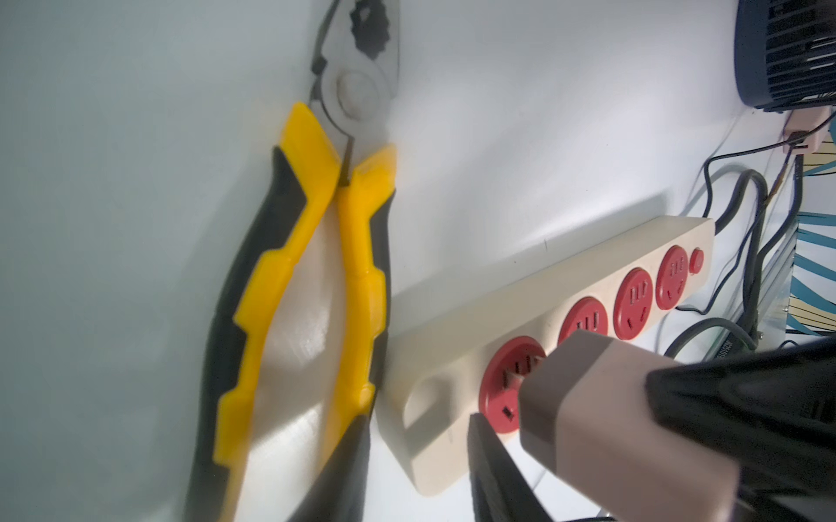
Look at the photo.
* **left-right and up-down from the gripper axis to the plug located at column 610, row 406:** 2.0in right / 0.9in up.
* **depth of the plug located at column 610, row 406:** 3.0in.
